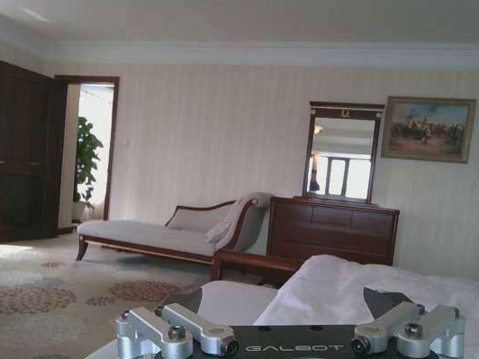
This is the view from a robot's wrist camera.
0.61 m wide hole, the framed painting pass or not No.
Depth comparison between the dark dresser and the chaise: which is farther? The chaise.
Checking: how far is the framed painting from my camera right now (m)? About 3.37 m.
